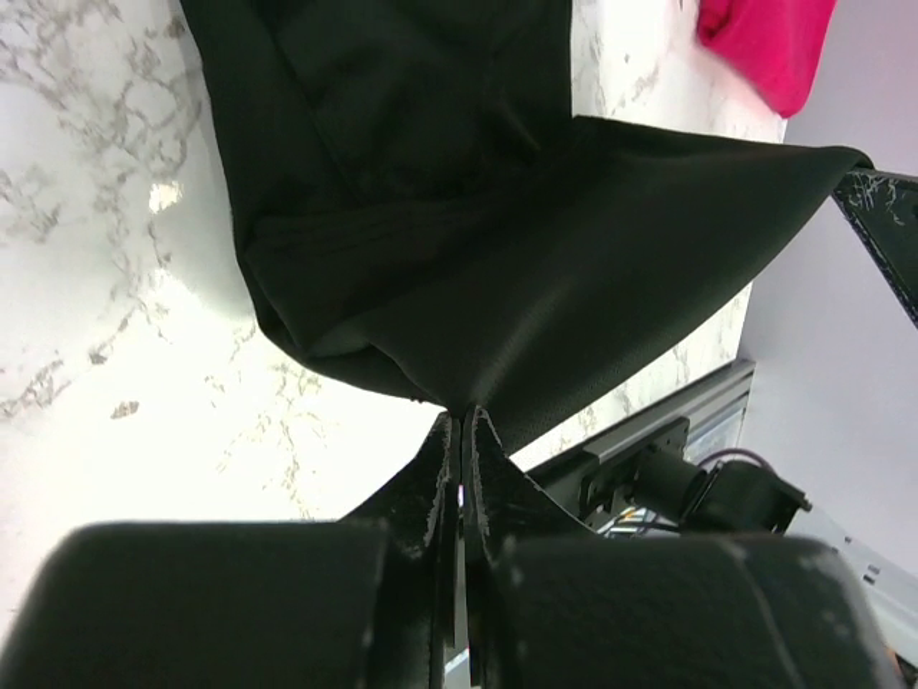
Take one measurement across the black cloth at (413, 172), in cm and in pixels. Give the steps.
Physical size ≈ 21.1 cm
Endpoints: (204, 65), (702, 320)
Apparent size = √((702 - 204)² + (320 - 65)²) = 559 px
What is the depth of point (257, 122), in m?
0.23
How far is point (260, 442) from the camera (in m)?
0.28
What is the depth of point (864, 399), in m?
0.69
